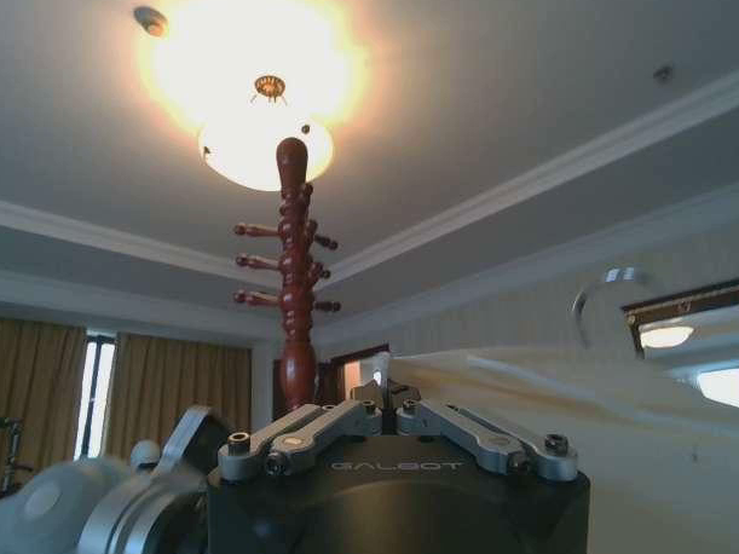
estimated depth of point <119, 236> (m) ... 3.38
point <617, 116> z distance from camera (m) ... 2.55
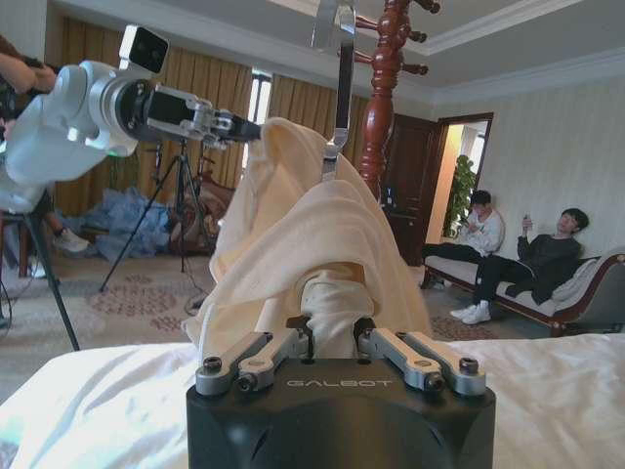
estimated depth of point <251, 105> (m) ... 4.90
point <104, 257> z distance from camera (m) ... 3.30
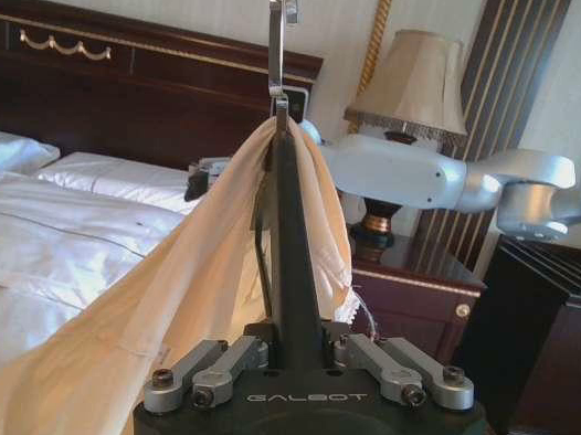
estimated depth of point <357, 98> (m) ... 1.56
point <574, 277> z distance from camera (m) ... 1.62
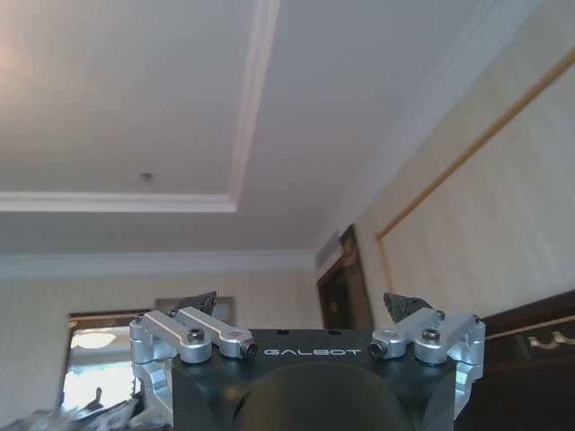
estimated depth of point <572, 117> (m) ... 1.25
